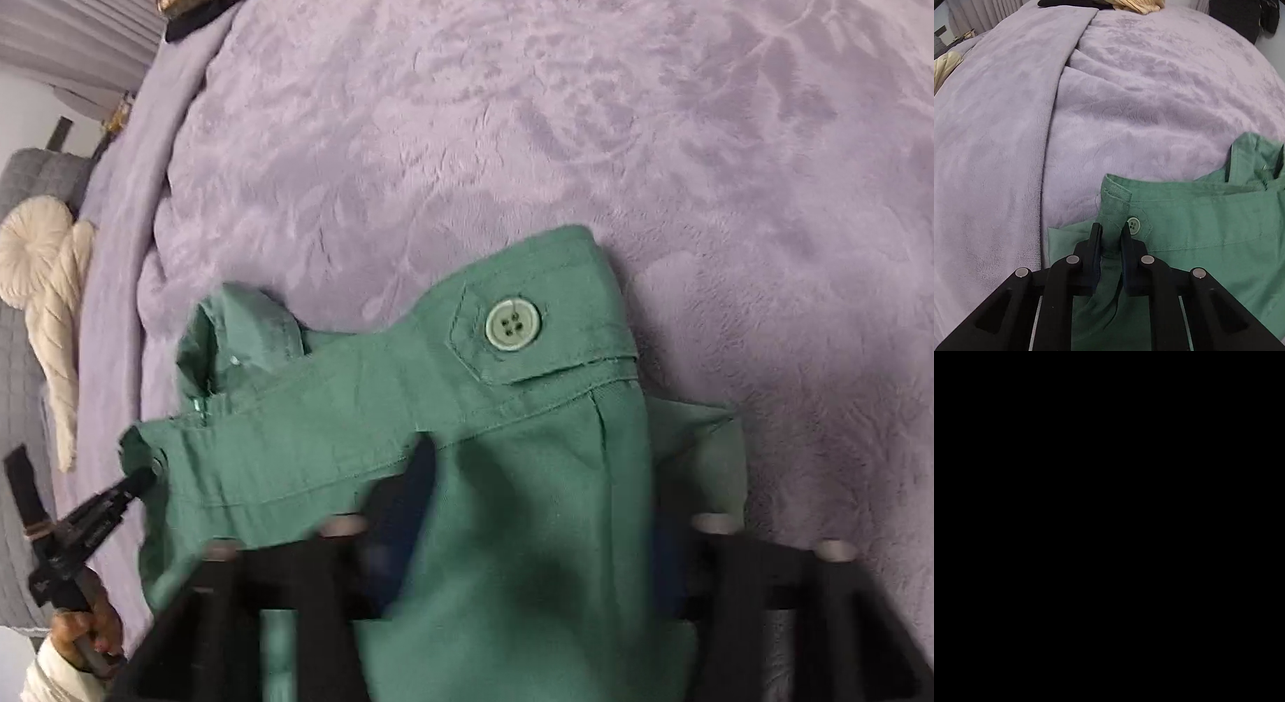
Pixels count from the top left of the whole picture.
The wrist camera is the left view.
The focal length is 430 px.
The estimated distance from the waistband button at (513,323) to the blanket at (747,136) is 5 inches.
